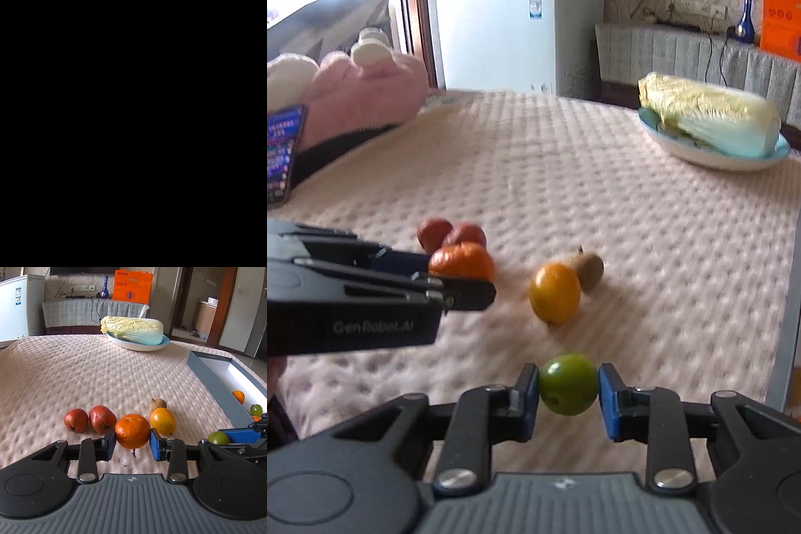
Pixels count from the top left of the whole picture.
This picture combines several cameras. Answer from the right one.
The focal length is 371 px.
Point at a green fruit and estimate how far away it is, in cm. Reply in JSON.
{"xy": [568, 383], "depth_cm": 13.1}
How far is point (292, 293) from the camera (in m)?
0.097
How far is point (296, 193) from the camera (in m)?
0.381
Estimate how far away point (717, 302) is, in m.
0.243
